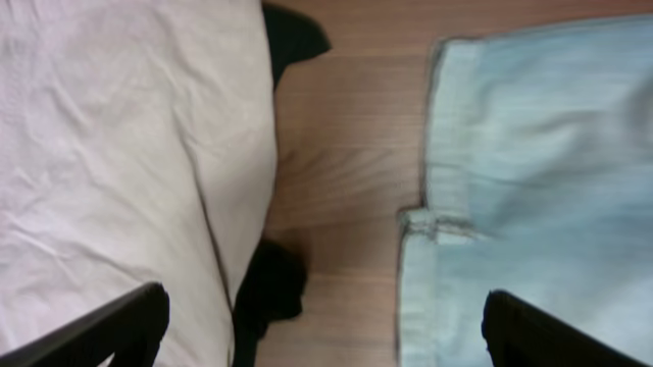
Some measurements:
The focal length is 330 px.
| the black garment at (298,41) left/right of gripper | left |
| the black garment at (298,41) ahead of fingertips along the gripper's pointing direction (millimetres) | 273 |
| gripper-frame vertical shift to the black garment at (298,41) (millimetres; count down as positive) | -56 |
